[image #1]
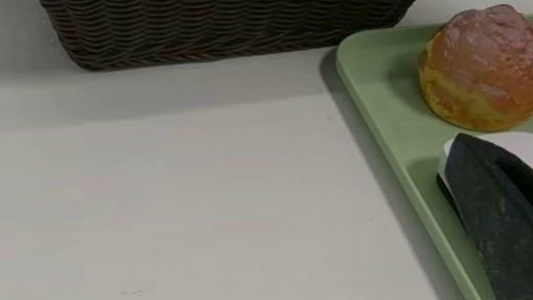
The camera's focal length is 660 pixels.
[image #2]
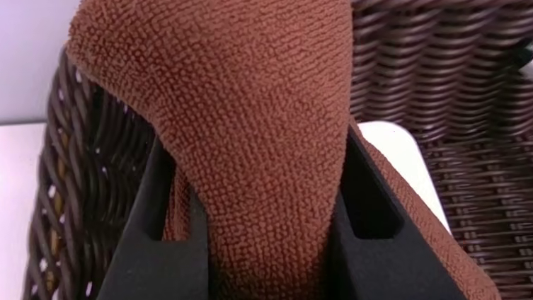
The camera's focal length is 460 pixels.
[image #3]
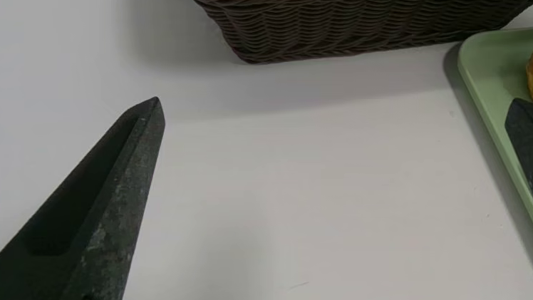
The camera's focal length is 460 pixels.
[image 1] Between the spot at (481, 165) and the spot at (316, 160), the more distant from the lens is the spot at (316, 160).
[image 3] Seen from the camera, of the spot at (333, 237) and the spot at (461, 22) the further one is the spot at (461, 22).
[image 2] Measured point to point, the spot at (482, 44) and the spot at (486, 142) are 7.4 cm apart.
